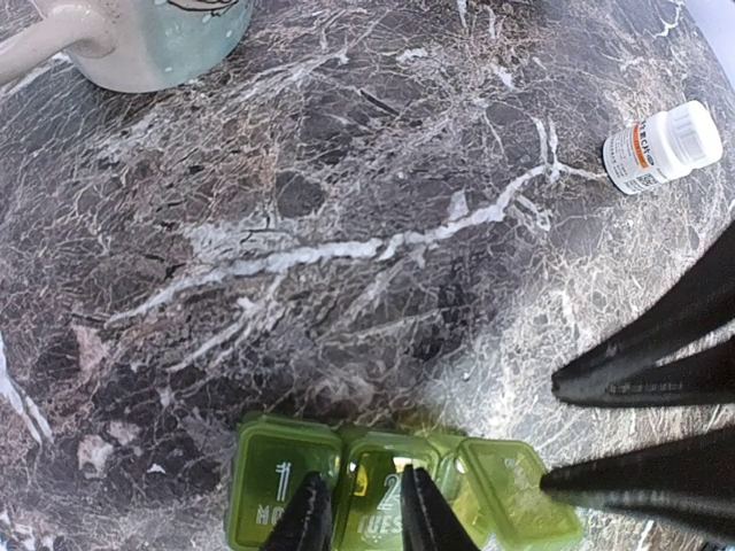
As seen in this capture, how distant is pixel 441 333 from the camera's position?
13.5cm

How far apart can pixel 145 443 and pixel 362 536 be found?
0.238 ft

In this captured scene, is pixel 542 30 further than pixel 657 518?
Yes

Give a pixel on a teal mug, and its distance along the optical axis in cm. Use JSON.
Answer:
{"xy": [161, 40], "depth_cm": 9.0}

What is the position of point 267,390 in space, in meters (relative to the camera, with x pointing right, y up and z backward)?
(-0.028, -0.036, -0.118)

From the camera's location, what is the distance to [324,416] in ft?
0.400

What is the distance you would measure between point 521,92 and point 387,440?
0.521ft

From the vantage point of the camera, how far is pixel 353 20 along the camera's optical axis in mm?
141

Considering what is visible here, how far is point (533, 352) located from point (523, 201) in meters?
0.062

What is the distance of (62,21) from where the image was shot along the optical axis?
6.1 cm

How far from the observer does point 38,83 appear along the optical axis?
0.104 metres

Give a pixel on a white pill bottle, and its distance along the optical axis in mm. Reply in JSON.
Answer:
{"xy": [664, 145], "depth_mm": 133}

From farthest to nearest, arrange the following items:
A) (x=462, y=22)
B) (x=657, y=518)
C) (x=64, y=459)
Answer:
(x=462, y=22)
(x=64, y=459)
(x=657, y=518)

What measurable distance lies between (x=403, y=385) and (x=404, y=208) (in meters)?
0.061

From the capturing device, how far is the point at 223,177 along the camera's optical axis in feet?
0.398

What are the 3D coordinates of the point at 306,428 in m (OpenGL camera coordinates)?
(-0.014, -0.041, -0.100)

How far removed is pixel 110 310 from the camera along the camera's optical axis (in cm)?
10.7

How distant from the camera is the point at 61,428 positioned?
98mm

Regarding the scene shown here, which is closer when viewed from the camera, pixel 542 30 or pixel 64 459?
pixel 64 459

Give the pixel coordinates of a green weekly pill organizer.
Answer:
(287, 483)
